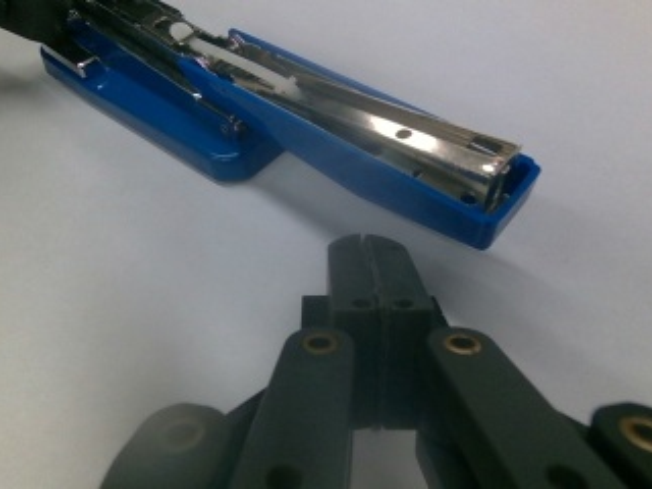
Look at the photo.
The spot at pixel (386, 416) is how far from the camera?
7.7 cm
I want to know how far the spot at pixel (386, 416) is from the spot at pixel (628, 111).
15.9 cm
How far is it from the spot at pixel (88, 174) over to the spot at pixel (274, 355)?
10.1 cm
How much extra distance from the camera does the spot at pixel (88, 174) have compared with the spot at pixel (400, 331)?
8.6 cm
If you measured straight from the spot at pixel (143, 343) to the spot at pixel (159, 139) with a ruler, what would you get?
7.9 cm
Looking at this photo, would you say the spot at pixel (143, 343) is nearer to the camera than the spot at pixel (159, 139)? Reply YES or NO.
YES
